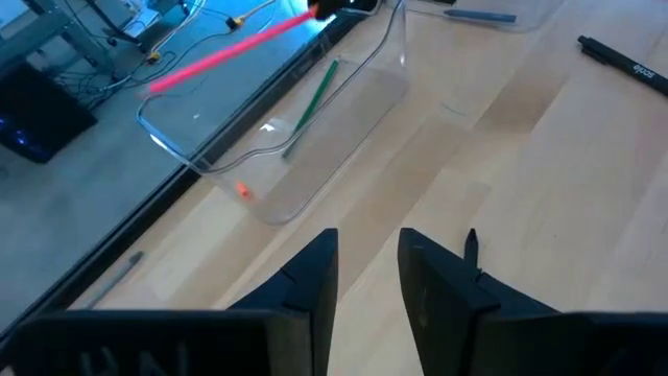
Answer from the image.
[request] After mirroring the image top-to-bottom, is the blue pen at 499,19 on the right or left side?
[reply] Right
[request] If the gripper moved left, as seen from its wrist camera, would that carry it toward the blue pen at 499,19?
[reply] No
